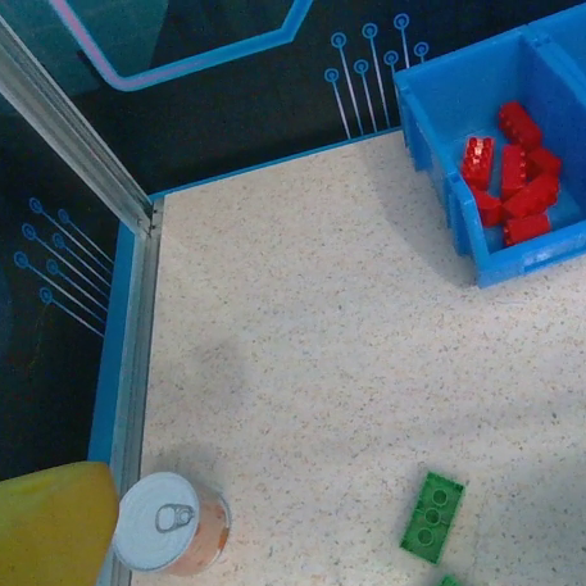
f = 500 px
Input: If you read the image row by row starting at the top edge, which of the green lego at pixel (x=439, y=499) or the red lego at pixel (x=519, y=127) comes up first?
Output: the red lego
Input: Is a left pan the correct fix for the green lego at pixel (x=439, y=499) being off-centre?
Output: no
